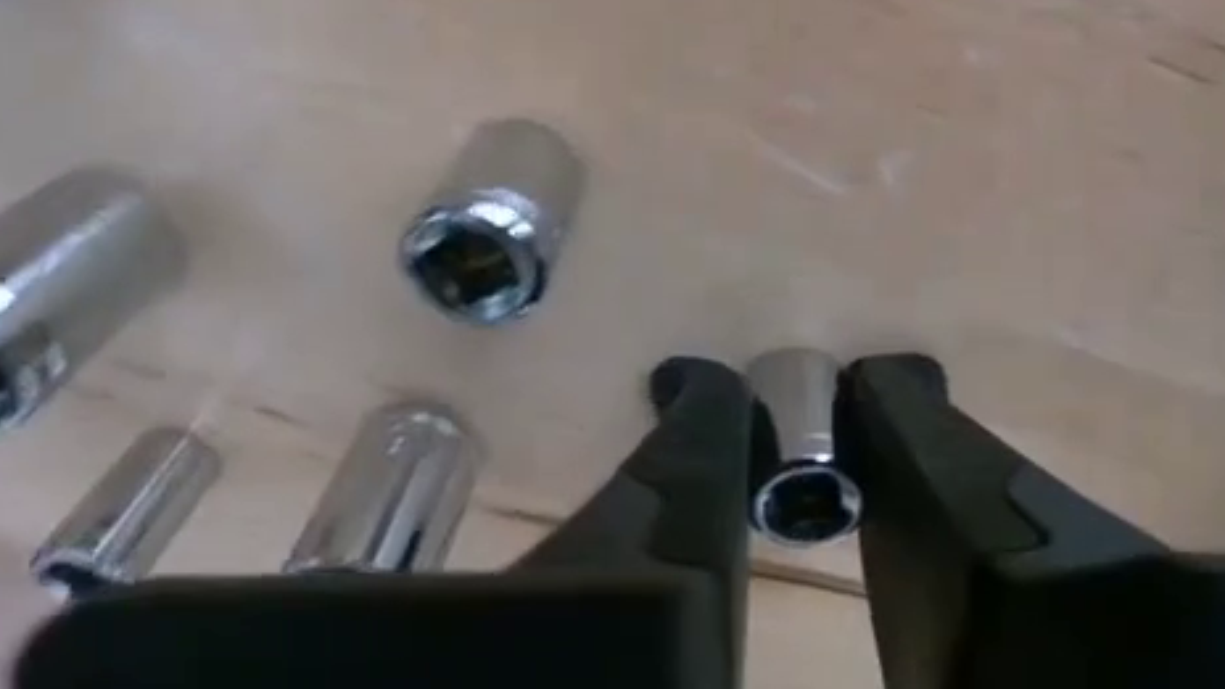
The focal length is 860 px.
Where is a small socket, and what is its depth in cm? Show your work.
Pixel: (795, 463)
Edge pixels: (803, 349), (807, 544)
Span in the image = √((807 - 803)² + (544 - 349)²) = 195 px
Real span ≈ 2.2 cm
Depth = focal length · real span / span in the image = 860 · 2.2 / 195 = 9.7 cm
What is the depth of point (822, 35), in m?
0.086
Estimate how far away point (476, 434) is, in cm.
11.3
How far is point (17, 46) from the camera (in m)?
0.088
